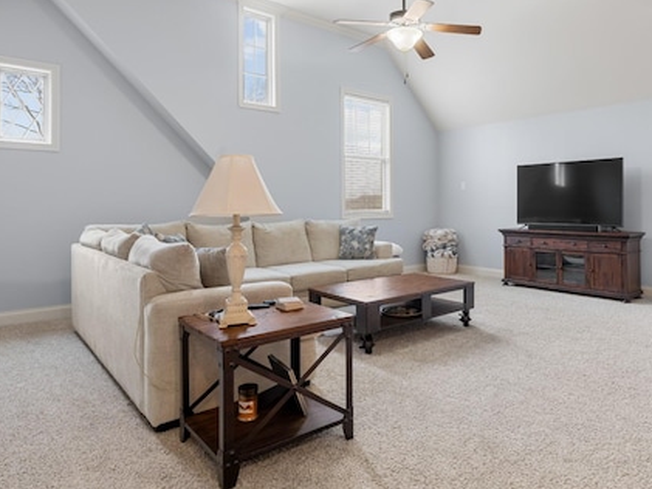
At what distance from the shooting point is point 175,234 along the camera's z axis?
4.60m

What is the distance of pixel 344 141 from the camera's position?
6306 mm

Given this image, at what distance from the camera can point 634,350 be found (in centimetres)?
322

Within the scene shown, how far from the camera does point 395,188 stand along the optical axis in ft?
22.7

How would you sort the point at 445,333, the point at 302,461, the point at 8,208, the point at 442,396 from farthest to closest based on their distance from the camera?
the point at 8,208 → the point at 445,333 → the point at 442,396 → the point at 302,461

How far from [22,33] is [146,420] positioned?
12.6ft

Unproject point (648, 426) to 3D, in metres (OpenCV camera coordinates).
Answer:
(1.58, 0.89, 2.14)

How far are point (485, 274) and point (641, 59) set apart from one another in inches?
136

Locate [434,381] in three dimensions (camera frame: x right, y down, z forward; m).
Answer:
(0.68, 0.84, 2.85)

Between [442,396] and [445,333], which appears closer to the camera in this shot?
[442,396]

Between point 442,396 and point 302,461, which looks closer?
point 302,461

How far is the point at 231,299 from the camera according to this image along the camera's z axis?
214 cm

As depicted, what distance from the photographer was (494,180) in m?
6.59

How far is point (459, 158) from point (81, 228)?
5135mm

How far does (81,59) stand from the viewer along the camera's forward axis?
474cm

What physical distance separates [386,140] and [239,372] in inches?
197

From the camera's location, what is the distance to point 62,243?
188 inches

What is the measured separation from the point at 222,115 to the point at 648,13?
4.58 meters

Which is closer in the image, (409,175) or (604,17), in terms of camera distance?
(604,17)

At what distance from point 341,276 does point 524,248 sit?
265 cm

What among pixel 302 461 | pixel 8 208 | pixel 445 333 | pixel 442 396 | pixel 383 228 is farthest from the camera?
pixel 383 228

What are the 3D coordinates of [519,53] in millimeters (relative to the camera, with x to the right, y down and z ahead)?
(2405, -2375, 5342)

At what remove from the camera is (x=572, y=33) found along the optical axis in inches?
187
